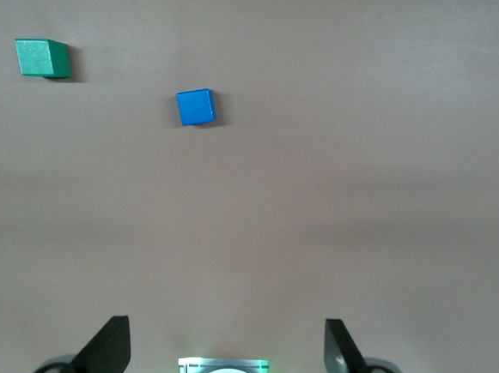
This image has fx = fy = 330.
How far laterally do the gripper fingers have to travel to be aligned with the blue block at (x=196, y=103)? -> Left by 7 cm.
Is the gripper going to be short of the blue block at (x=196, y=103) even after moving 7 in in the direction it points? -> Yep.
